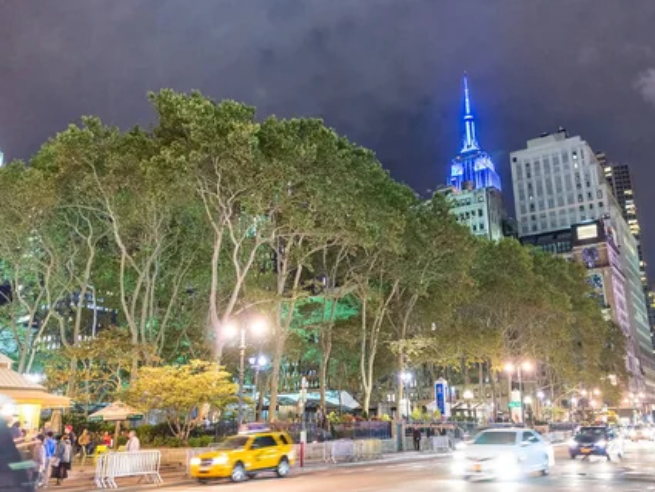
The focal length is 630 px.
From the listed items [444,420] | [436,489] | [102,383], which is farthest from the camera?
[444,420]

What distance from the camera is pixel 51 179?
110 ft

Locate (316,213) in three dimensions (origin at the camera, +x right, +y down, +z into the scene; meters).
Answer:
(-0.54, -1.70, 33.07)

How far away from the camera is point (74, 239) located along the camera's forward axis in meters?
40.8

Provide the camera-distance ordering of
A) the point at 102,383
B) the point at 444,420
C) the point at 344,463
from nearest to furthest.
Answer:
the point at 344,463, the point at 102,383, the point at 444,420

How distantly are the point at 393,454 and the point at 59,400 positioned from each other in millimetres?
21547

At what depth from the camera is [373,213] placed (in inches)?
1382

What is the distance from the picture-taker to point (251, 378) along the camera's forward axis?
68.3 m

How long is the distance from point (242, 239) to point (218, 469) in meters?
13.8

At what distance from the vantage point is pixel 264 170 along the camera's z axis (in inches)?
1183

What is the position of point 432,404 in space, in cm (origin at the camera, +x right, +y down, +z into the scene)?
(1067, 1611, 6332)

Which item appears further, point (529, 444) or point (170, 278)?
point (170, 278)

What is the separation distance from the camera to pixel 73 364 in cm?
3557

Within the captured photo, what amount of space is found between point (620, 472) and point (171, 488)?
625 inches

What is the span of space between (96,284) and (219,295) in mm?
9252

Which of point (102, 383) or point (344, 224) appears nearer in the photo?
point (344, 224)

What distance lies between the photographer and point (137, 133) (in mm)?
32487

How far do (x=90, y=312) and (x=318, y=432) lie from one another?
37113 mm

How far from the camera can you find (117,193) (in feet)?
110

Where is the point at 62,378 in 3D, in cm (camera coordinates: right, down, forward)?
(-1416, 710, 3457)

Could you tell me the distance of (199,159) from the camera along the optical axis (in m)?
28.4

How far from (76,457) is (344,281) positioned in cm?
1871

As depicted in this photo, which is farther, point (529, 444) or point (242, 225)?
point (242, 225)
